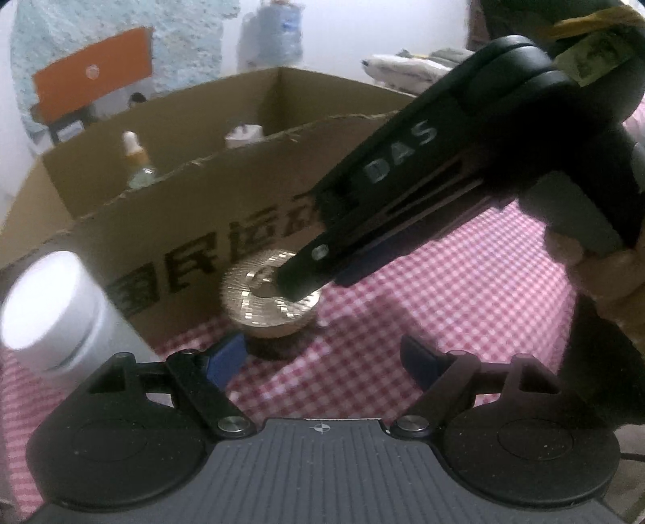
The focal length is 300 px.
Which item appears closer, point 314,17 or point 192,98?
point 192,98

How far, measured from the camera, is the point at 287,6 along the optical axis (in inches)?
46.15

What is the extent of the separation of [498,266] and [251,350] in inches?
8.13

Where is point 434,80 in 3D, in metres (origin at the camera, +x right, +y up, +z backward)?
(0.243, 0.410, -0.551)

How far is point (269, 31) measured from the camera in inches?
50.75

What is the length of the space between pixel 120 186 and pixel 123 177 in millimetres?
12

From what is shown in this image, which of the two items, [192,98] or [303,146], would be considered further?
[192,98]

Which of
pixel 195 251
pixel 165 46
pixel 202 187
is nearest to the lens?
pixel 202 187

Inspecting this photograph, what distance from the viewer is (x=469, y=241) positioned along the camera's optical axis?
24.9 cm

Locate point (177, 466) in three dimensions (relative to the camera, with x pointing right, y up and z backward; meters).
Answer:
(-0.029, -0.039, -0.044)

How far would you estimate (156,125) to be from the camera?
0.865 ft

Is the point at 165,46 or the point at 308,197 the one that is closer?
the point at 308,197

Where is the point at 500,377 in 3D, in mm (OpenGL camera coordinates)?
(55, -35, -79)

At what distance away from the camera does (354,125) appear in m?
0.166

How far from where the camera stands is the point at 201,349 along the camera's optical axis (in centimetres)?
17.8

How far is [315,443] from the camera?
0.056 meters

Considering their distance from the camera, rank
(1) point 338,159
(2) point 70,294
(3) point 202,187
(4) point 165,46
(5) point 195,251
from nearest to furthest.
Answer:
1. (2) point 70,294
2. (3) point 202,187
3. (5) point 195,251
4. (1) point 338,159
5. (4) point 165,46

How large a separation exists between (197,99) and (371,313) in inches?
11.23

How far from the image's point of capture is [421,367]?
0.115 m

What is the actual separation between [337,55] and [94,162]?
6.643 ft

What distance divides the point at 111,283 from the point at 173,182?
0.205ft

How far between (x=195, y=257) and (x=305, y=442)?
12.7cm

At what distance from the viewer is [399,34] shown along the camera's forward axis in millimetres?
1823
